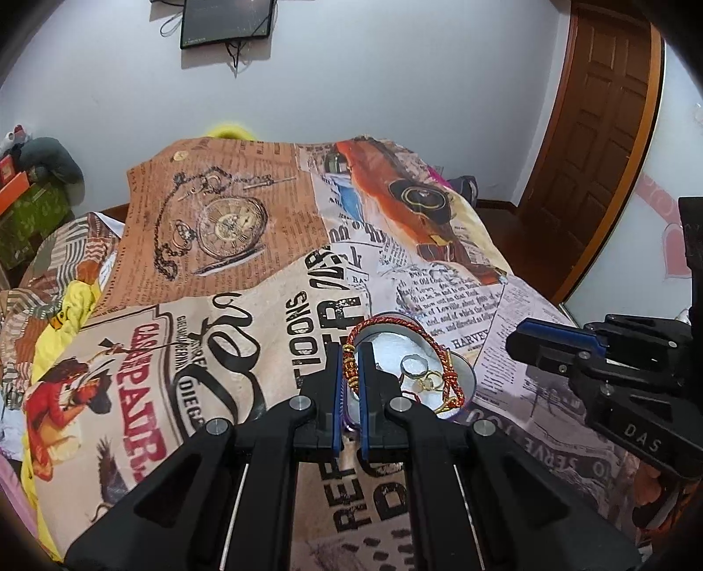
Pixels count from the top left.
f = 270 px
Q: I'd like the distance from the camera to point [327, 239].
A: approximately 15.7 inches
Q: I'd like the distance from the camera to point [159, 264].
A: approximately 14.0 inches
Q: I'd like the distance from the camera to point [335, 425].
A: approximately 2.9 inches
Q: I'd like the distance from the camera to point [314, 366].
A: approximately 7.8 inches
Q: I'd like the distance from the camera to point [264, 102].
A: approximately 38.4 inches
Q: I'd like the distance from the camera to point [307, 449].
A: approximately 2.6 inches
